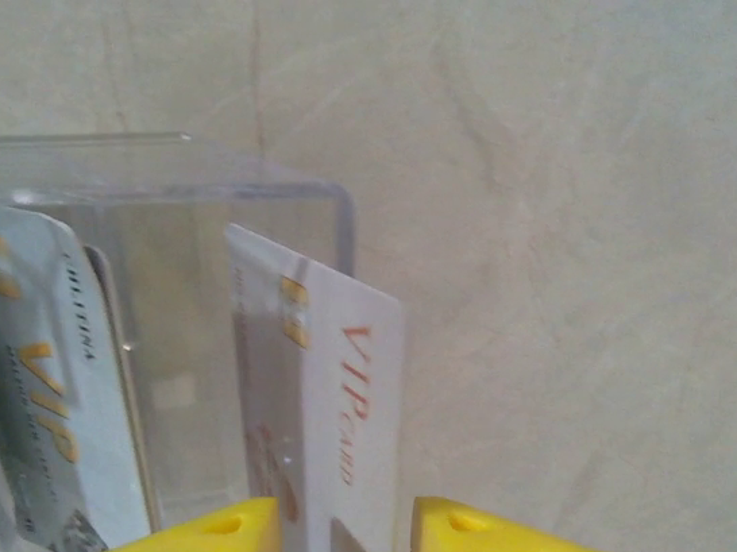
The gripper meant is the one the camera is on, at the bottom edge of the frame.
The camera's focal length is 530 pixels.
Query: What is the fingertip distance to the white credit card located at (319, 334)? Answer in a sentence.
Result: The white credit card located at (319, 334) is located 1.4 inches from the end effector's fingertips.
